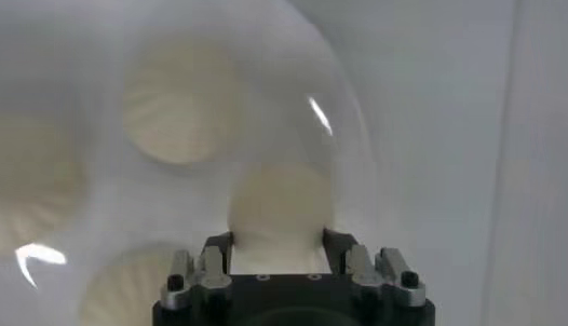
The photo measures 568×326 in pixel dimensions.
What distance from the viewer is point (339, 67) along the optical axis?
265 mm

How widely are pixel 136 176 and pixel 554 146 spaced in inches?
16.33

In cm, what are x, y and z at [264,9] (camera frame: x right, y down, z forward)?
(-1.4, -10.5, 24.1)

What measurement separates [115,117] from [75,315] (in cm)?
13.4

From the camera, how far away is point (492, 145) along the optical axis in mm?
362

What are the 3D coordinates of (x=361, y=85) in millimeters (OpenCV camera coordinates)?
(64, -64, 300)

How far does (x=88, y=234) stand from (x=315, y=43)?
0.204 m

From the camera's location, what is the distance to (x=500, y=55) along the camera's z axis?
357 millimetres

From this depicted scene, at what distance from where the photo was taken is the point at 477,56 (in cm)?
34.6

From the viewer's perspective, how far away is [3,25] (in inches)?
7.52

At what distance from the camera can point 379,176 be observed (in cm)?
31.2

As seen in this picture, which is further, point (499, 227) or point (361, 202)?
point (499, 227)

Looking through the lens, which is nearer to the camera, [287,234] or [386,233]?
[287,234]

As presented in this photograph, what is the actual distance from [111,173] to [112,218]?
0.100 feet

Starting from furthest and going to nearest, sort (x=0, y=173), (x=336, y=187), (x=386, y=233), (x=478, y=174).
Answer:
(x=478, y=174), (x=386, y=233), (x=336, y=187), (x=0, y=173)

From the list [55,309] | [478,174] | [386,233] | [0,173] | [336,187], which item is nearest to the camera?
[0,173]

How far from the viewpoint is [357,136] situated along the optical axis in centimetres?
28.1

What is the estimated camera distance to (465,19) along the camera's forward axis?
0.338m

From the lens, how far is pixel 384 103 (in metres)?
0.310

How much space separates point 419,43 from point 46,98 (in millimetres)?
295

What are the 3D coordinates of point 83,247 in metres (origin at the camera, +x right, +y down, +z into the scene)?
(-0.132, 0.056, 0.226)

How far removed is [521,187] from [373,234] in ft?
0.588

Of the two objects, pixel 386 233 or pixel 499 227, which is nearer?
pixel 386 233
